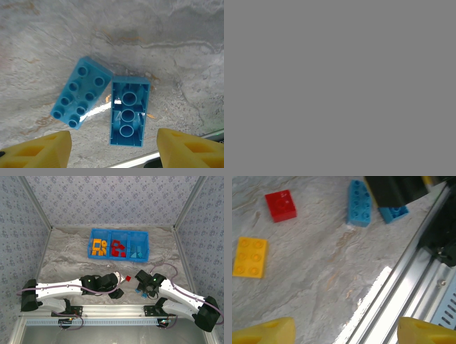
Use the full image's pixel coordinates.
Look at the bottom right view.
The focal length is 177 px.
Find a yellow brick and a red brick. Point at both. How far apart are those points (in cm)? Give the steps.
Yellow brick: at (250, 256), depth ≈ 20.7 cm
Red brick: at (281, 205), depth ≈ 22.4 cm
Gap in the image plane ≈ 7.3 cm
Depth gap = 22.4 - 20.7 = 1.7 cm
Total distance = √(gap in the image plane² + depth gap²) = √(7.3² + 1.7²) = 7.5 cm
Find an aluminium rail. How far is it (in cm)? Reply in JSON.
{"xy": [400, 301], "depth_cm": 25.8}
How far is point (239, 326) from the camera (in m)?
0.209
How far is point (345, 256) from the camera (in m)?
0.252
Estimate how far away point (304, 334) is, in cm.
22.3
